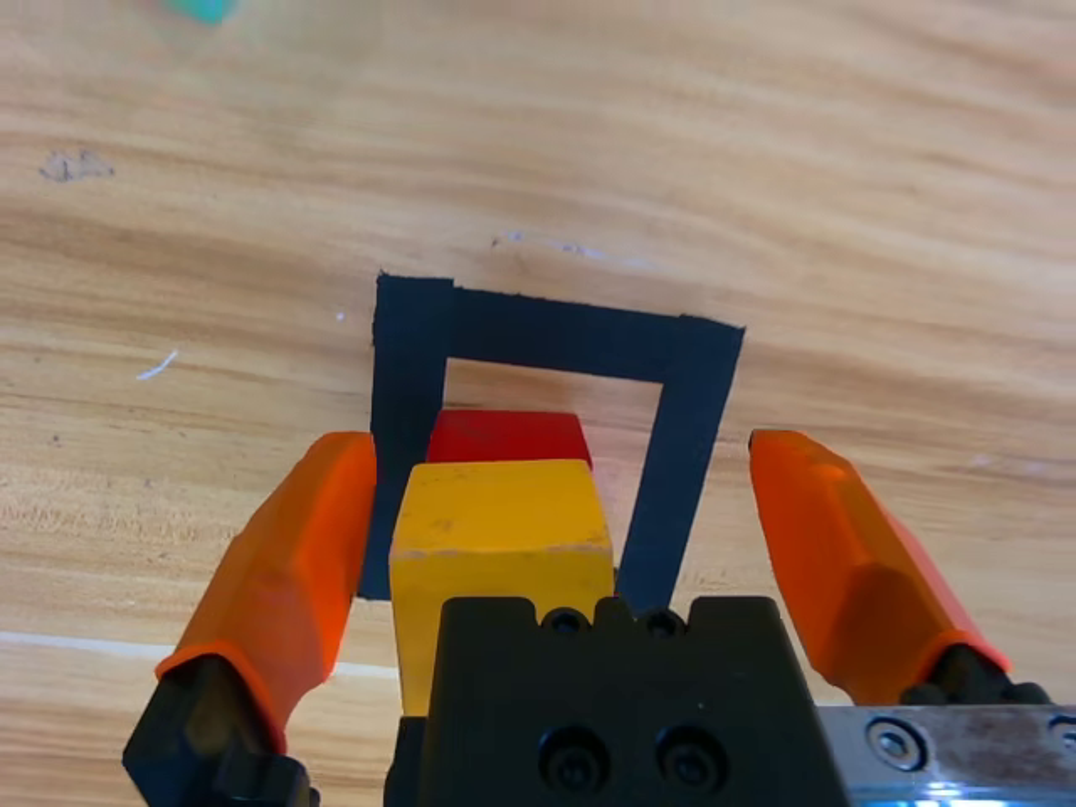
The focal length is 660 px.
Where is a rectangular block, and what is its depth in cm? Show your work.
Location: (483, 528)
Opposite edges: (393, 591), (612, 578)
Apparent span = √((612 - 393)² + (591 - 578)²) = 219 px
True span ≈ 4.0 cm
Depth = focal length × true span / apparent span = 660 × 4.0 / 219 = 12.1 cm
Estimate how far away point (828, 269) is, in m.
0.18
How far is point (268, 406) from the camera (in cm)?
18.7
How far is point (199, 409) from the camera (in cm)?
18.6
